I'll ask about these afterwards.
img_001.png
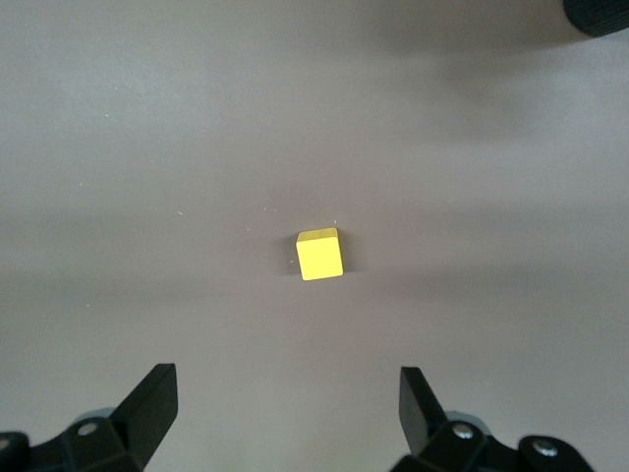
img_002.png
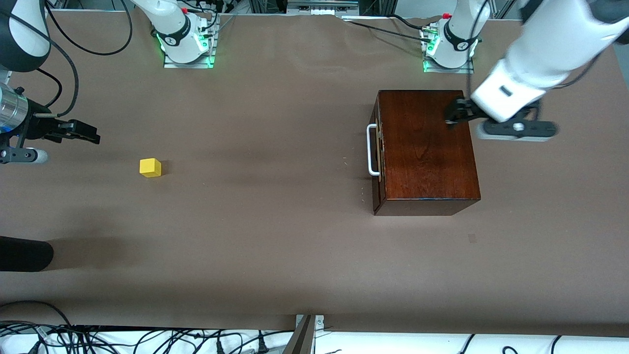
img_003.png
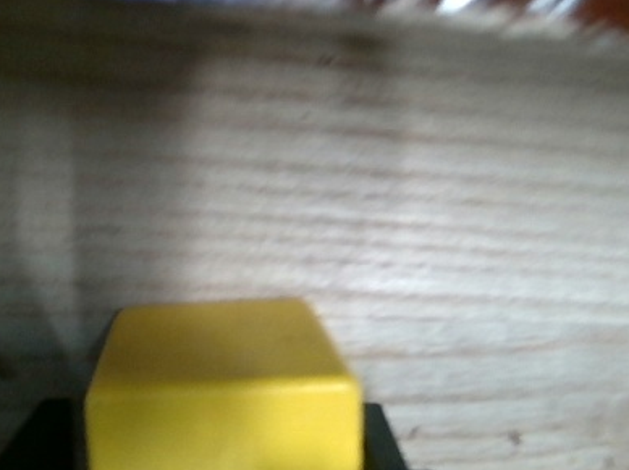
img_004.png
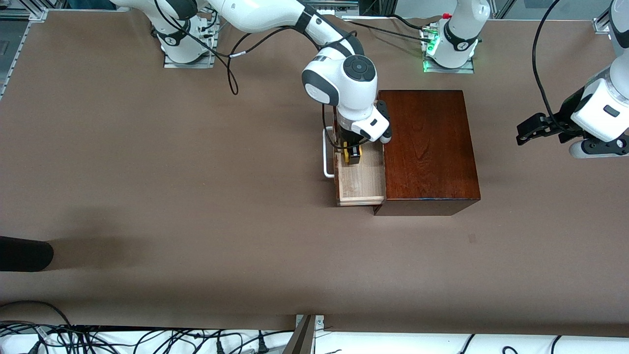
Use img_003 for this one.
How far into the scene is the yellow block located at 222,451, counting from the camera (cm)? 11.9 cm
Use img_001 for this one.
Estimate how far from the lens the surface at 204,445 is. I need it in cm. 59.2 cm
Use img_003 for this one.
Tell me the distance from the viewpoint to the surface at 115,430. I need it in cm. 11.4 cm
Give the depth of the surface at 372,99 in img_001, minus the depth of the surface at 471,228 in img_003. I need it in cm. 28.5 cm
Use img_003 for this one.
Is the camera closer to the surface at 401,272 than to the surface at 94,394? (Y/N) N
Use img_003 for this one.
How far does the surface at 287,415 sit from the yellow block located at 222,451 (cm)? 1.4 cm
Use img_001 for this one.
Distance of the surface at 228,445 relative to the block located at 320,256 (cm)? 36.4 cm
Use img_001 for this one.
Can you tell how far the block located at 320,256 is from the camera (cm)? 44.9 cm
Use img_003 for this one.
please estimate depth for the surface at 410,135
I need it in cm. 15.8 cm
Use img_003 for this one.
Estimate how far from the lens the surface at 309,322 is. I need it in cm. 14.5 cm
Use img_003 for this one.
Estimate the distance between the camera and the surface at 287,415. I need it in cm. 11.9 cm
